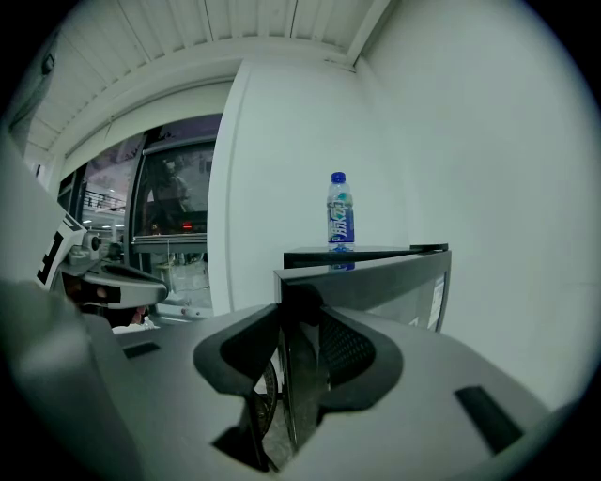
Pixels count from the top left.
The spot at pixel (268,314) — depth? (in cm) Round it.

8

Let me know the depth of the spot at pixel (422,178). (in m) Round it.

0.58

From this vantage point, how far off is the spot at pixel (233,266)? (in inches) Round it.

25

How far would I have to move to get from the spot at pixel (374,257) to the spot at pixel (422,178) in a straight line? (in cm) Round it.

69

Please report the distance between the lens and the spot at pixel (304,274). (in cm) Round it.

11

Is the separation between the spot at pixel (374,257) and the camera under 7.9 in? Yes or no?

No.

